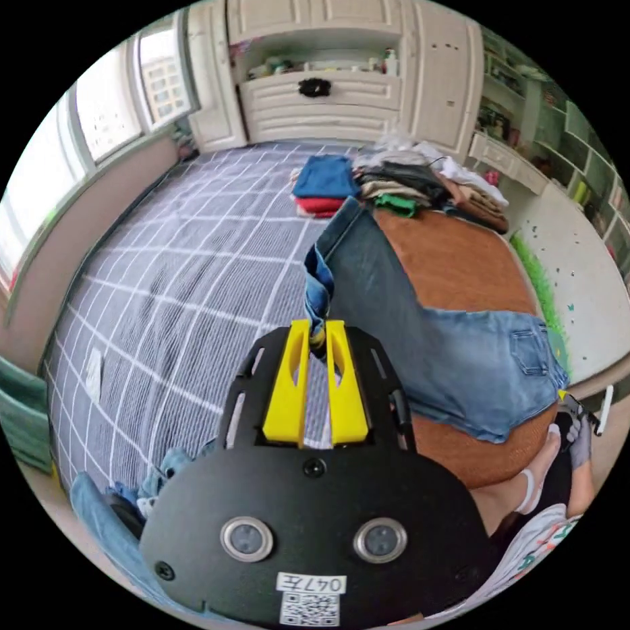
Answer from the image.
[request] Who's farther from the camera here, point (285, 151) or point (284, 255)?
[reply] point (285, 151)
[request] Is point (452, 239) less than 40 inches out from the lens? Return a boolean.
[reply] true
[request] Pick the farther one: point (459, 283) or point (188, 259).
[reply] point (188, 259)
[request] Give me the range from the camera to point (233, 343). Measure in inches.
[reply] 17.0 inches
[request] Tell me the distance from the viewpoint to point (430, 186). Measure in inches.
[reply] 25.7 inches
